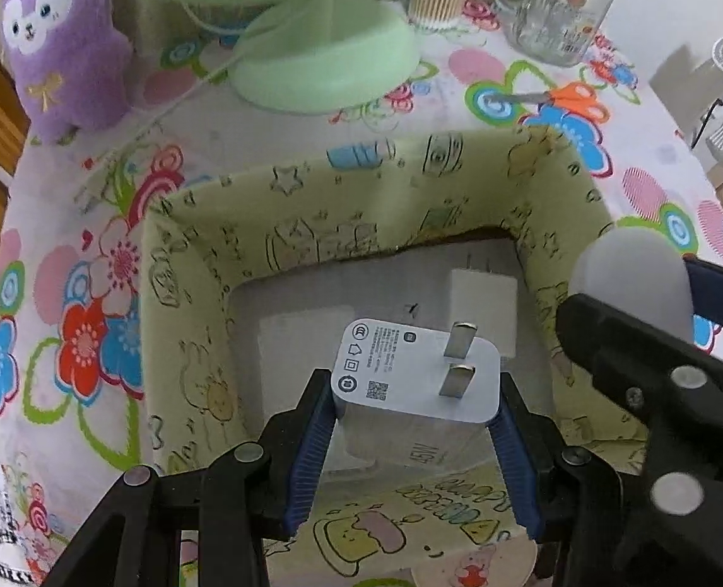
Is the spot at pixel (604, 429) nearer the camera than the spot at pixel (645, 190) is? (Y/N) Y
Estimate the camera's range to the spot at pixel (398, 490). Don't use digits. Seventeen centimetres
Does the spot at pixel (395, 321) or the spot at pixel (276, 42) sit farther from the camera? The spot at pixel (276, 42)
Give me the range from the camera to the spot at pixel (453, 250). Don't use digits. Twenty-three centimetres
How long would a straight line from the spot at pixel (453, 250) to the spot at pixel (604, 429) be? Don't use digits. Fourteen centimetres
